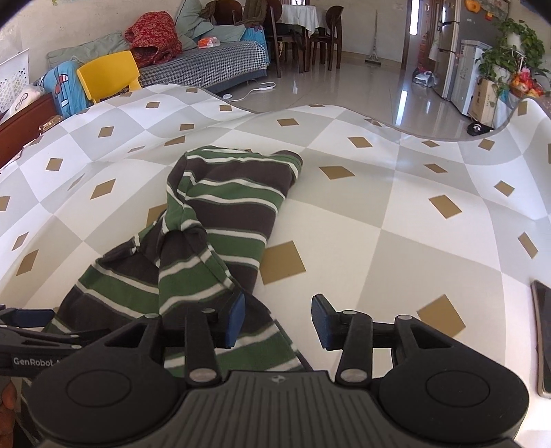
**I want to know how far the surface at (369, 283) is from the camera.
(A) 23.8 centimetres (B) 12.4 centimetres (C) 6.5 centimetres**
A

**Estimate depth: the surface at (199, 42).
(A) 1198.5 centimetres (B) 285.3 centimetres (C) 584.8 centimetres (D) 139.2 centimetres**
D

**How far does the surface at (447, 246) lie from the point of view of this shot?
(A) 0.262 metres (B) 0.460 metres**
A

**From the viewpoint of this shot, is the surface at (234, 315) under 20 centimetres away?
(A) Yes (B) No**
A

